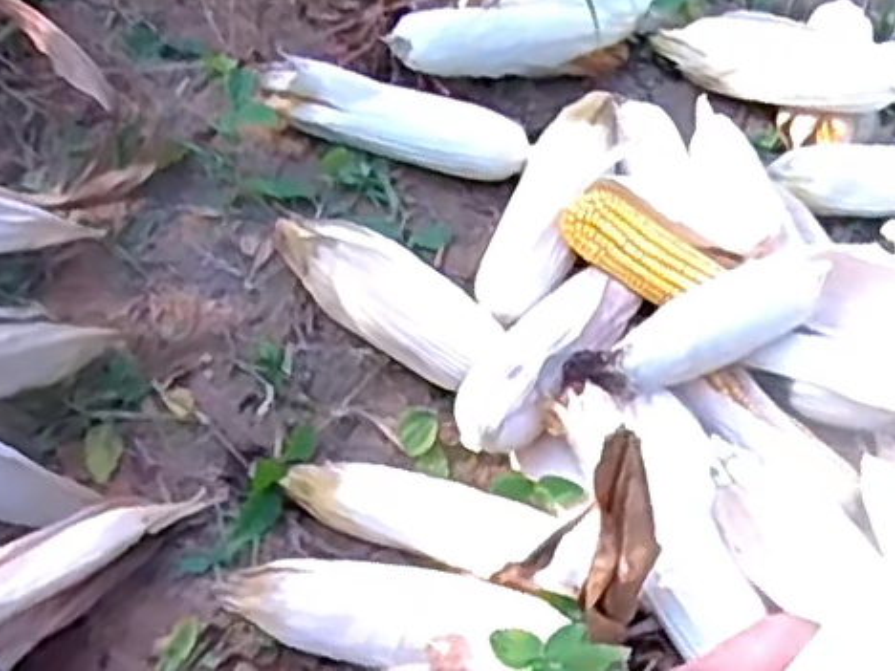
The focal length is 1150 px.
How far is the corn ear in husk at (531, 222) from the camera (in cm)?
91.6
